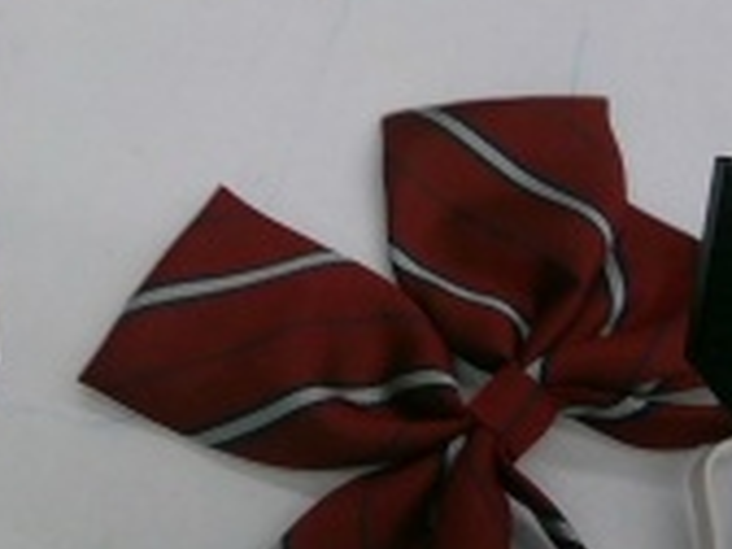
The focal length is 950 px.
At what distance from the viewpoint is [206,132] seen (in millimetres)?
270

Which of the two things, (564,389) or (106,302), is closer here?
(564,389)

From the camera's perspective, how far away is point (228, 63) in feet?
0.925

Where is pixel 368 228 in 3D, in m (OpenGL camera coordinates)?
(0.000, 0.012, -0.251)

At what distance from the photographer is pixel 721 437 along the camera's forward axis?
21.8cm

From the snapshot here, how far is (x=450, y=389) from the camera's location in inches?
8.46

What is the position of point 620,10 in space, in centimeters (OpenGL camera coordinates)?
(7.3, 7.7, -28.1)

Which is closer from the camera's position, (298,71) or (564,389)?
(564,389)

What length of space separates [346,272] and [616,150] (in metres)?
0.077

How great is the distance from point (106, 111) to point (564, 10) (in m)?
0.139

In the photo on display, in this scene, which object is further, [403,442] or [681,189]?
[681,189]

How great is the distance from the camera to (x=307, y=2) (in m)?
0.291

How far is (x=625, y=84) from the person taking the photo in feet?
0.880

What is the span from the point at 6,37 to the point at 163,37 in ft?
0.179

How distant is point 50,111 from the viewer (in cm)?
27.7

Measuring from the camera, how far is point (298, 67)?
0.279 metres

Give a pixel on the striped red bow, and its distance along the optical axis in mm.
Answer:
[450, 359], 226 mm

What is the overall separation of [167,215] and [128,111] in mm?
41
